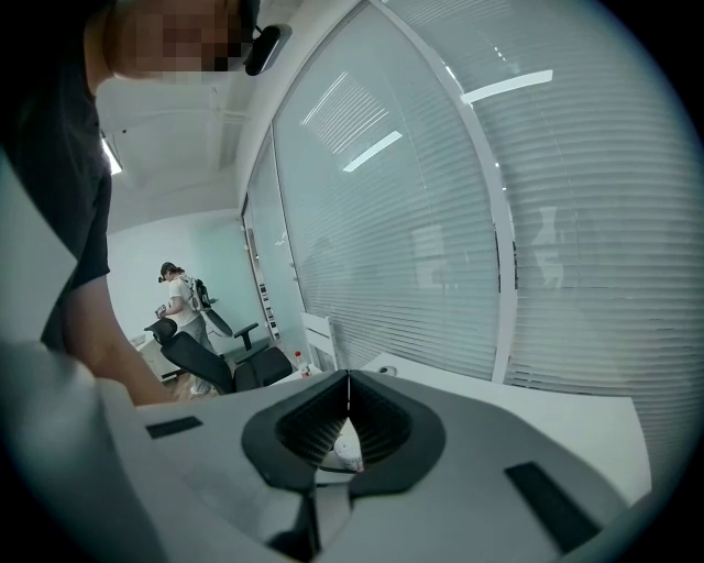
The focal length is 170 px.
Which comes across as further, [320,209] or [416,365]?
[320,209]

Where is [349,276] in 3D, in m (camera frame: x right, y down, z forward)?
(-0.016, -0.038, 0.688)

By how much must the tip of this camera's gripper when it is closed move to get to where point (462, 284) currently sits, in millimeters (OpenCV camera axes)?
(278, -57, 264)

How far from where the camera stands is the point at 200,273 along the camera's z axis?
6.812 feet

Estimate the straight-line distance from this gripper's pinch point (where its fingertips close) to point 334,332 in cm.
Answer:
81.5

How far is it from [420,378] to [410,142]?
2.176 ft

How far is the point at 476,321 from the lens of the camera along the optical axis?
1.178ft

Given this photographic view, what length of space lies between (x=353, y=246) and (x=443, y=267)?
0.342 meters

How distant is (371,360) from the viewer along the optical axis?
70.7cm

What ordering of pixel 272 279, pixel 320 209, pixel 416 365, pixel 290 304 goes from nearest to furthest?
pixel 416 365, pixel 320 209, pixel 290 304, pixel 272 279

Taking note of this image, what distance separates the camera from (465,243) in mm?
342

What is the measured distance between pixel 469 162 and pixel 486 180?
0.201 feet

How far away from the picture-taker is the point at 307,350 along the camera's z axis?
1.294 m

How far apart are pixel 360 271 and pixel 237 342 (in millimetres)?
2802

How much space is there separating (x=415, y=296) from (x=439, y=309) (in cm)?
8.1

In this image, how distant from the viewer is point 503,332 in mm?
300

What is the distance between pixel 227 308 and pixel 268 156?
2.334m

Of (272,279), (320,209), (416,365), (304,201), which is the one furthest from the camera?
(272,279)

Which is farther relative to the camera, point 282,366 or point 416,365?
point 282,366

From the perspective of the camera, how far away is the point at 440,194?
0.352 m

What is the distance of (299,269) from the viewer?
3.382ft

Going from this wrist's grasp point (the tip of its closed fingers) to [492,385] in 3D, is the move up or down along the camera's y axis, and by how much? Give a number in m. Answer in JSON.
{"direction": "down", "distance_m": 0.201}

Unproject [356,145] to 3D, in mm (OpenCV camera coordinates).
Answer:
(13, -492, 484)

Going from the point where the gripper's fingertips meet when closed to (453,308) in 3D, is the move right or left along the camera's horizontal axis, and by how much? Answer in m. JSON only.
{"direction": "right", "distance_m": 0.273}

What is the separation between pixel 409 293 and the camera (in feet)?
1.618

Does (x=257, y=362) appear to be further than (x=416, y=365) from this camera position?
Yes

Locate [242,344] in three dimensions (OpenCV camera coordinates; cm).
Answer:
(-185.8, 99.4, 241.5)
